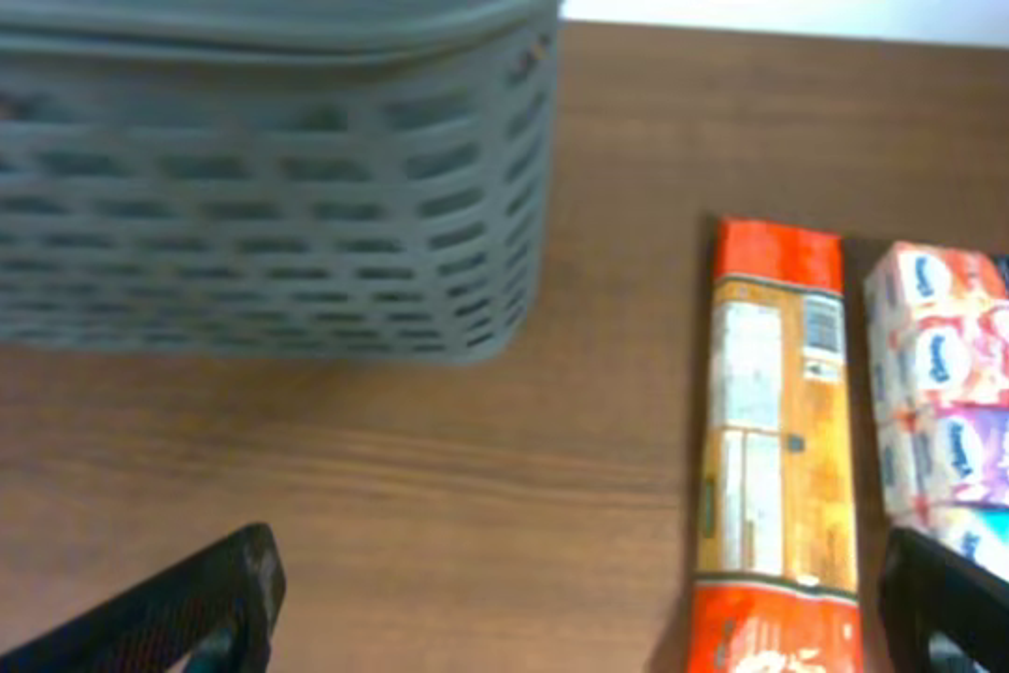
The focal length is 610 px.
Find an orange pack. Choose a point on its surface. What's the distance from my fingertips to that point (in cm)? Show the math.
Where the fingertips would meet: pixel (579, 558), depth ≈ 9.5 cm
Orange pack: pixel (776, 572), depth ≈ 30.4 cm
Forward = object depth - fingertip depth = 30.4 - 9.5 = 20.9 cm
Right of the fingertips ≈ 9.8 cm
Down from the fingertips ≈ 8.5 cm
Straight-line distance = √(forward² + right² + down²) = √(20.9² + 9.8² + 8.5²) = 24.6 cm
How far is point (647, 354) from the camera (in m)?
0.395
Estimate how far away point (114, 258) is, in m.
0.236
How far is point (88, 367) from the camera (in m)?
0.382
